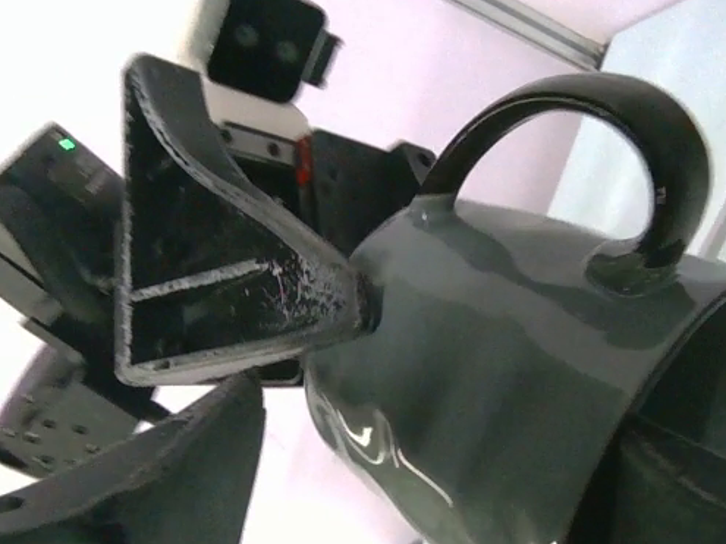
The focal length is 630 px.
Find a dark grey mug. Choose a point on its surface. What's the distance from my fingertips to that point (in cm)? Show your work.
Where the fingertips would meet: pixel (406, 381), depth ≈ 14.9 cm
Dark grey mug: pixel (556, 330), depth ≈ 11.3 cm
Forward = object depth − fingertip depth = 11.3 − 14.9 = -3.6 cm
Right of the fingertips ≈ 2.7 cm
Down from the fingertips ≈ -1.3 cm
Total distance = √(forward² + right² + down²) = √((-3.6)² + 2.7² + (-1.3)²) = 4.7 cm
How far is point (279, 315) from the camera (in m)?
0.15
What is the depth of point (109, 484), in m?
0.08
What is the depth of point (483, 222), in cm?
14.0
